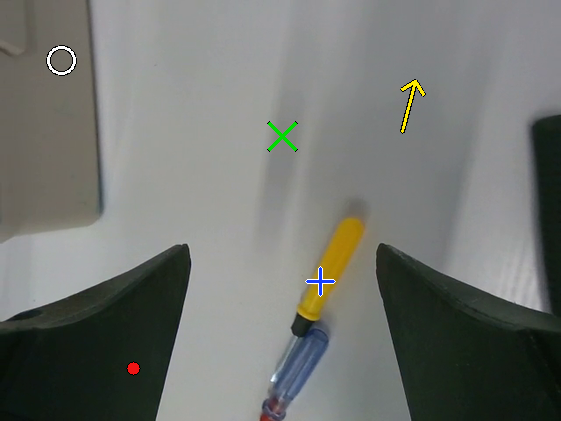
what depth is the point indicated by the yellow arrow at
226 mm.
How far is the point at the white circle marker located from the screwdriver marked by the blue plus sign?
348 mm.
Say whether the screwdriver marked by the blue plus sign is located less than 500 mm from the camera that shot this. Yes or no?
Yes.
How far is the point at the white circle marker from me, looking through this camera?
354 mm.
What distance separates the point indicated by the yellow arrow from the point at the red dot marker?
225 mm.
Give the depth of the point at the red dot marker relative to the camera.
95 mm.
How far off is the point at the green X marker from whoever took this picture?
273 mm.
